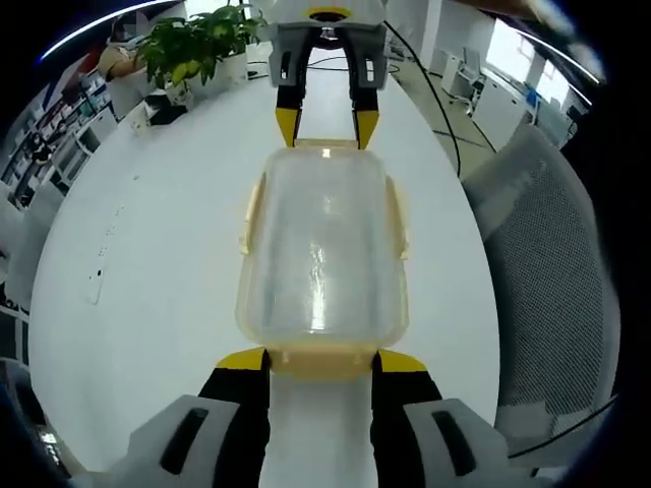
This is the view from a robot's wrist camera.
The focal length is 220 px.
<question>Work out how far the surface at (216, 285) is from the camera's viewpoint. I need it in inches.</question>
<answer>approx. 8.1 inches</answer>
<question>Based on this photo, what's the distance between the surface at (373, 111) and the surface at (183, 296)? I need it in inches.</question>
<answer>approx. 10.6 inches</answer>
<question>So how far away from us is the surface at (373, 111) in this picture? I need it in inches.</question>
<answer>approx. 6.3 inches</answer>
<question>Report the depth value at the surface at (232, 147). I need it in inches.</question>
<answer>approx. 12.1 inches</answer>
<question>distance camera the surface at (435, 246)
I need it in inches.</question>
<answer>approx. 9.0 inches</answer>
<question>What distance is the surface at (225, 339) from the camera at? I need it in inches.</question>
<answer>approx. 7.2 inches</answer>
